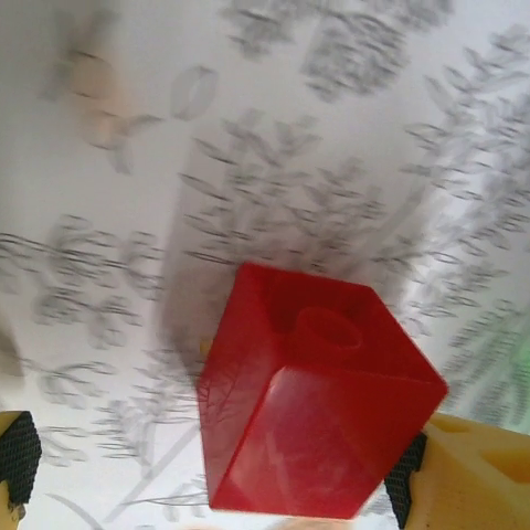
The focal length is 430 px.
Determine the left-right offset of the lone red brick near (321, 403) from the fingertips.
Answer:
right by 1.8 centimetres
